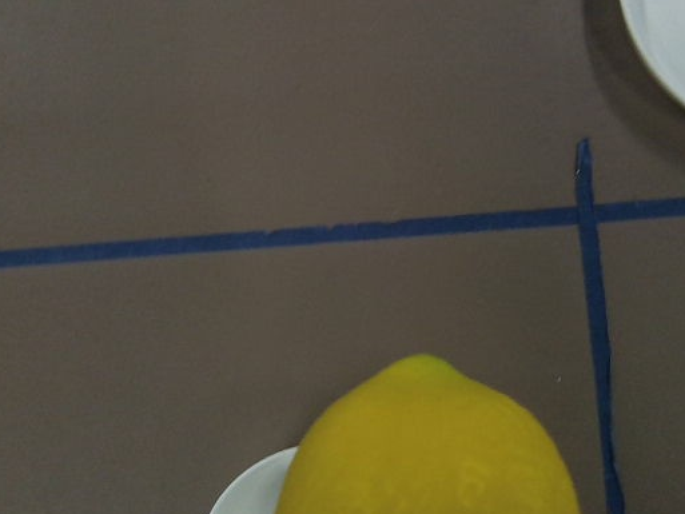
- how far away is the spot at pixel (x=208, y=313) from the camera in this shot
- 33.8 cm.
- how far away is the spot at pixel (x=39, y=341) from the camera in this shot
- 34.7 cm.
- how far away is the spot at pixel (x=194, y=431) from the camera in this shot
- 33.7 cm.
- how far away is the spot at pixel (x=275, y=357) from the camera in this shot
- 33.3 cm.
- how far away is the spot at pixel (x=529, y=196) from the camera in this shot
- 32.2 cm.
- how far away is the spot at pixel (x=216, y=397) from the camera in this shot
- 33.6 cm.
